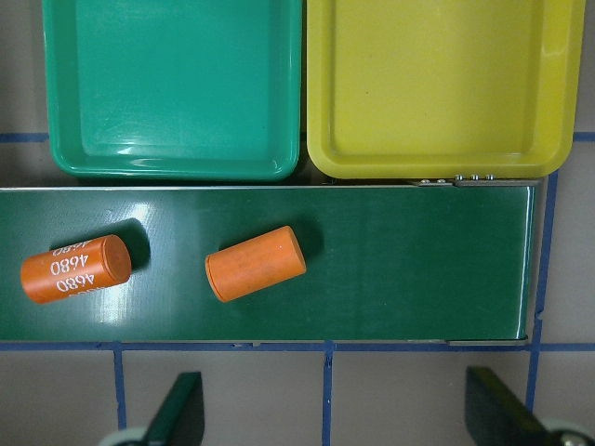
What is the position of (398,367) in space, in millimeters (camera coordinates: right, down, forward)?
(115, 167, 501)

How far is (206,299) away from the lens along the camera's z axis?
42.1 centimetres

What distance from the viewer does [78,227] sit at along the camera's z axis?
41.1 centimetres

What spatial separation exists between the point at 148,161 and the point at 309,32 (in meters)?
0.21

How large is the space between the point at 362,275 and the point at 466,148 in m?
0.18

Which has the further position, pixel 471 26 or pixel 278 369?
pixel 278 369

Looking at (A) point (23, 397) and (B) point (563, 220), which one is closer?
(B) point (563, 220)

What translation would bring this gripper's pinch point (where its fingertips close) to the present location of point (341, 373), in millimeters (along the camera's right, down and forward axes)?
(37, 118, 343)

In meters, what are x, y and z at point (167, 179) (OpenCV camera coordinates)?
(-0.138, -0.046, 0.455)

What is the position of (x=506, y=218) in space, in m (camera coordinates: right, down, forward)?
(0.194, -0.004, 0.405)

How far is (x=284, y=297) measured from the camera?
0.42 metres

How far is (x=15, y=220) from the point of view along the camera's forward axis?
41.0 centimetres

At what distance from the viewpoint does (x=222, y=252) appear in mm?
392

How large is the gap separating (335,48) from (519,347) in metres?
0.39

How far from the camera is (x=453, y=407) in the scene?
509 millimetres

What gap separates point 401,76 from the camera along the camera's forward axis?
44.7 centimetres

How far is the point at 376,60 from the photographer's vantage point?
1.457ft

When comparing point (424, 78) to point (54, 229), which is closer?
point (54, 229)

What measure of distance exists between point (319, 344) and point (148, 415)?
0.22 m

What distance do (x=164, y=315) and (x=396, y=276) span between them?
229 mm

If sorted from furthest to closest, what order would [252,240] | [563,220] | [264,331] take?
[563,220] > [264,331] > [252,240]

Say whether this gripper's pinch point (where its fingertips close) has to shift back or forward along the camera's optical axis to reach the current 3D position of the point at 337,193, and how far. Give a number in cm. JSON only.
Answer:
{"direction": "forward", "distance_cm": 24.0}

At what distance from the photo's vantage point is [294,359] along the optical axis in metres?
0.50

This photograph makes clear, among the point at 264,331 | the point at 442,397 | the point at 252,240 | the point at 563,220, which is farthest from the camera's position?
the point at 442,397

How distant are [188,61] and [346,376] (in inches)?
15.31

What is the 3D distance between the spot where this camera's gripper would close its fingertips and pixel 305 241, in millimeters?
252

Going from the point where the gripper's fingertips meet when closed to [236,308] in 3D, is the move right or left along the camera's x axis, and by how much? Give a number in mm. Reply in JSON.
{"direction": "left", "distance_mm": 73}
